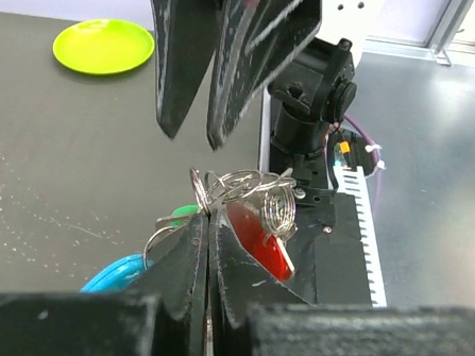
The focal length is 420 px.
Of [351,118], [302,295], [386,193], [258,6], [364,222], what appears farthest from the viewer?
[351,118]

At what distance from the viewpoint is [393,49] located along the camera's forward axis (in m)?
0.733

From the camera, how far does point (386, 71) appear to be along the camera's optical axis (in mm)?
684

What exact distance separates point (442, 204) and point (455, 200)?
21 mm

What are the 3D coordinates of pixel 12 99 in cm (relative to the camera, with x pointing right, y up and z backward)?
(-30.6, 10.7, -53.7)

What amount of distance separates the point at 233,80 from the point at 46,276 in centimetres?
31.9

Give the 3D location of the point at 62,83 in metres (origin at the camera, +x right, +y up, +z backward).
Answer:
(-0.250, 0.135, -0.572)

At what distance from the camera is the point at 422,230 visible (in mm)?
477

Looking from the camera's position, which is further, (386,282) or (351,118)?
(351,118)

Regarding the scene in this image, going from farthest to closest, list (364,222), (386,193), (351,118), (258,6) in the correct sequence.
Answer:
(351,118) > (386,193) > (364,222) > (258,6)

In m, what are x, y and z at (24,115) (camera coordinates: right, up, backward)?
(-0.279, 0.082, -0.520)

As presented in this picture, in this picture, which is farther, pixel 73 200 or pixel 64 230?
pixel 73 200

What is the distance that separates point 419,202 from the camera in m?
0.504

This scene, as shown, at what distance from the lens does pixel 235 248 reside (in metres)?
0.109

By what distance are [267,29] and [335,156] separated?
0.397 m

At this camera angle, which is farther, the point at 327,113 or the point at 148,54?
the point at 148,54

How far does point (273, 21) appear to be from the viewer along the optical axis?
0.165m

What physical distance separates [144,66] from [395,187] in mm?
392

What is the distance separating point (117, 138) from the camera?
20.17 inches

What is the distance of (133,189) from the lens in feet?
1.519

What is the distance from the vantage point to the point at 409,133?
23.14 inches

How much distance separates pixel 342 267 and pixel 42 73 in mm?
487

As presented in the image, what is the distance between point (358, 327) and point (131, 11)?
784 millimetres
